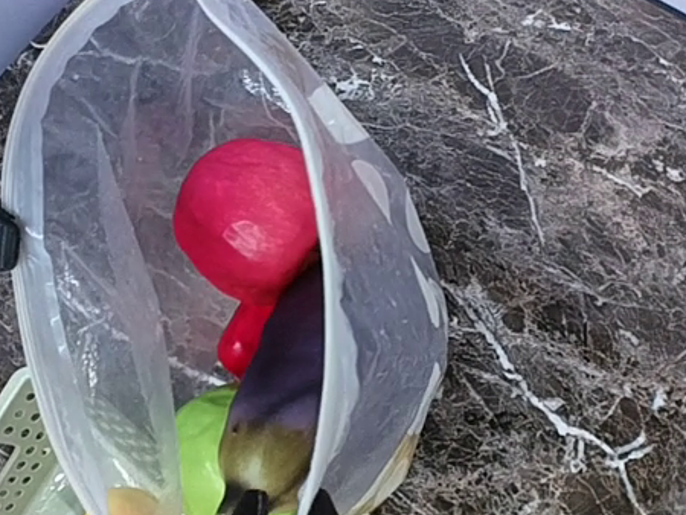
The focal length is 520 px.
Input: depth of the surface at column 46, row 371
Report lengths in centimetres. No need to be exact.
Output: Around 13 centimeters
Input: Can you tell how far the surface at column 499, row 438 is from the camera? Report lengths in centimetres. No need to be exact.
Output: Around 30 centimeters
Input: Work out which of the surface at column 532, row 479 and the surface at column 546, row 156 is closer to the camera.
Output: The surface at column 532, row 479
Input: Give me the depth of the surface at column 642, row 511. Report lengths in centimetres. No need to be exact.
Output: Around 27 centimeters
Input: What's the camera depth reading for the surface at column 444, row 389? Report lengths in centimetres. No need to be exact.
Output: Around 32 centimeters
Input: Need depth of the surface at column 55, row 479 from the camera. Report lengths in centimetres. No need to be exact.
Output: Around 32 centimeters
